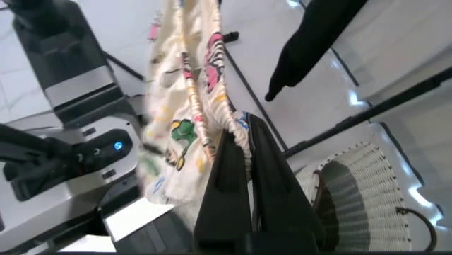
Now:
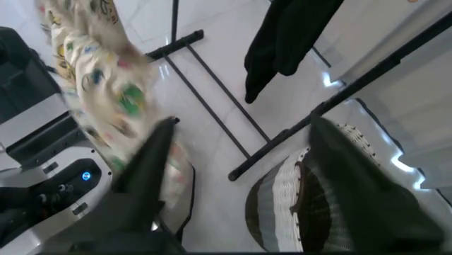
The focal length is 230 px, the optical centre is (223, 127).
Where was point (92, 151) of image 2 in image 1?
[127, 123]
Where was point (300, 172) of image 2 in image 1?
[318, 180]
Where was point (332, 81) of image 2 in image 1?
[358, 100]
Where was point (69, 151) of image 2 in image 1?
[107, 119]
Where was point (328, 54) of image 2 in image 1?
[358, 73]
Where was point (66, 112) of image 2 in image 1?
[112, 83]
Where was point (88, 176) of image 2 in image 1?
[120, 146]
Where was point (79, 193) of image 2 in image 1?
[110, 159]
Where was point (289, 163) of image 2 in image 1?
[307, 171]
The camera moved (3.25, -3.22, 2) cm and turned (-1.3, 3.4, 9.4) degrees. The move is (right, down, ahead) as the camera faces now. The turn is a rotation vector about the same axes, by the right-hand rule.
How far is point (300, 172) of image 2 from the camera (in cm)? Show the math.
Same point in image 1: (318, 180)
Lens distortion: small
Corrected for the turn = (318, 180) rotated by (1.3, -3.4, -9.4) degrees = (309, 159)
Disparity in y = 159 − 172 = -13 px
Pixels from centre = 159 − 127 = 32 px
Depth = (focal length × move down − pixels from centre × move ahead) ÷ disparity = (230 × (-3.22) − 32 × 2) ÷ (-13) = (-740.6 − 64) ÷ (-13) = -804.6 ÷ (-13) = 61.9 cm
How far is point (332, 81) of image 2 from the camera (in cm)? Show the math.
Same point in image 1: (358, 100)
Lens distortion: small
Corrected for the turn = (358, 100) rotated by (1.3, -3.4, -9.4) degrees = (334, 76)
Disparity in y = 76 − 81 = -5 px, too small to triangulate
Depth ≈ 139.2 cm
